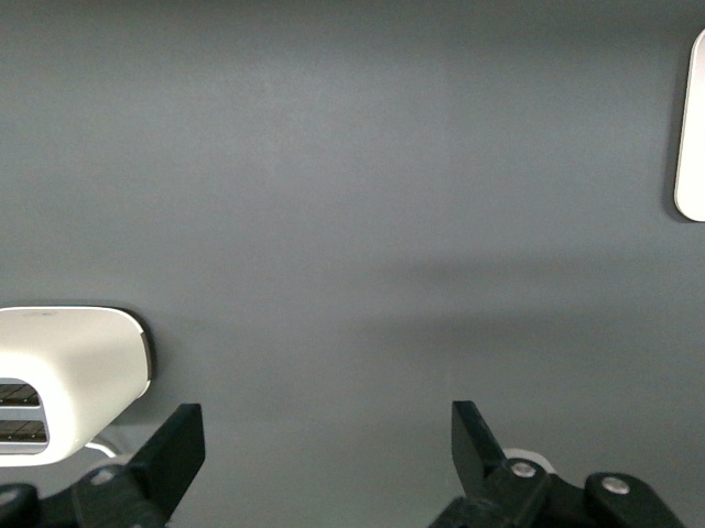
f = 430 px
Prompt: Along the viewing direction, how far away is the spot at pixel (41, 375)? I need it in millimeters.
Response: 423 millimeters.

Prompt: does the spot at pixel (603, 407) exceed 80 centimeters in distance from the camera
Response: No.

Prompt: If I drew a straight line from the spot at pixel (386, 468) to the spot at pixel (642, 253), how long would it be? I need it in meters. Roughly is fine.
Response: 0.44 meters.

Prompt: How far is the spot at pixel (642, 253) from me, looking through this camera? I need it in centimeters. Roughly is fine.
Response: 52 centimeters.

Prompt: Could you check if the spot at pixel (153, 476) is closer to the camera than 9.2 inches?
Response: Yes.

